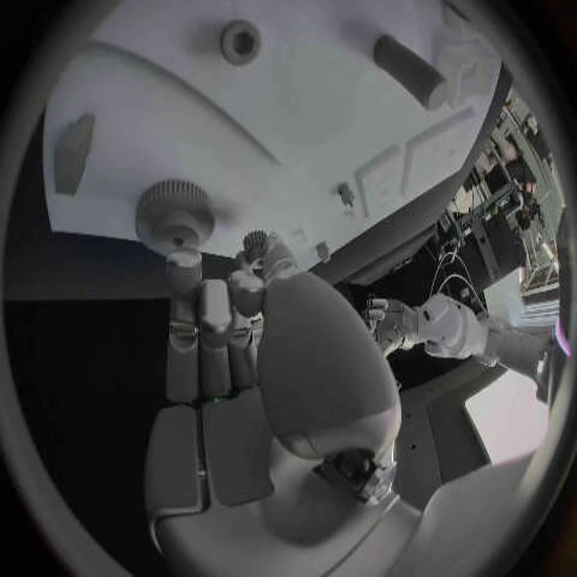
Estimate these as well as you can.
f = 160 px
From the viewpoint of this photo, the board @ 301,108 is 65 mm away.
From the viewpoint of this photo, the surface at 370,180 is 143 mm away.
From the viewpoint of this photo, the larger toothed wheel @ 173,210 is 86 mm away.
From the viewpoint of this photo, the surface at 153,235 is 88 mm away.
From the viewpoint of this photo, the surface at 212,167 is 87 mm away.
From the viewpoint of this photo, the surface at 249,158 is 93 mm away.
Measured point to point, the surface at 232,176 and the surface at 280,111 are 51 mm apart.
